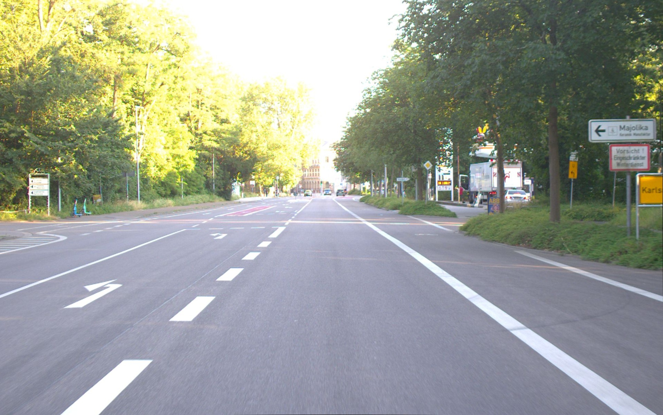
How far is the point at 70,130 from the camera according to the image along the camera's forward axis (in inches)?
2721

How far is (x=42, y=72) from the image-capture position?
218 ft

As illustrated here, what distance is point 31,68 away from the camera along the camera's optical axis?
71011 mm

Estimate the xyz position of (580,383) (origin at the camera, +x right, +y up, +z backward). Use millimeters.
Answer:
(2027, -1442, -9555)

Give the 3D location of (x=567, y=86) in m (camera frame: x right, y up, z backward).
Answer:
(6.29, 3.05, -31.22)

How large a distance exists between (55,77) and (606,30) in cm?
4538

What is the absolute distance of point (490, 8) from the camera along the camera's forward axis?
28.7 metres

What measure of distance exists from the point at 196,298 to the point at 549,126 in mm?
19311

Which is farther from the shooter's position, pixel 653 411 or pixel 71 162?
pixel 71 162

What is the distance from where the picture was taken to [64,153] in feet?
222

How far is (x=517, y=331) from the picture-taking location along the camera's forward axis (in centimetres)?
1311

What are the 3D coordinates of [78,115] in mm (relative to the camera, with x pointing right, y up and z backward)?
(-15161, 5272, -71675)

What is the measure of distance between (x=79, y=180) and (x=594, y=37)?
4809 centimetres

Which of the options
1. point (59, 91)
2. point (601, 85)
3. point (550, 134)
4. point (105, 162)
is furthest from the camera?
point (105, 162)

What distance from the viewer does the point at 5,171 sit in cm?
6955

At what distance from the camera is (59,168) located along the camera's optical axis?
6784 centimetres

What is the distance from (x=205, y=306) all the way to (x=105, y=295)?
2749 millimetres

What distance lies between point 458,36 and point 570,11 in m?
2.83

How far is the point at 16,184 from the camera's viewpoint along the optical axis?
219ft

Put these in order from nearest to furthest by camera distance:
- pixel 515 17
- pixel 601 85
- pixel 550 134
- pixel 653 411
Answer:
1. pixel 653 411
2. pixel 601 85
3. pixel 515 17
4. pixel 550 134

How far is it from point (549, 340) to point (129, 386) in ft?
16.4

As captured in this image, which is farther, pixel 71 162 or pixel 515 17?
pixel 71 162

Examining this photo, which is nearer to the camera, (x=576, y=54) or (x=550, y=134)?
(x=576, y=54)
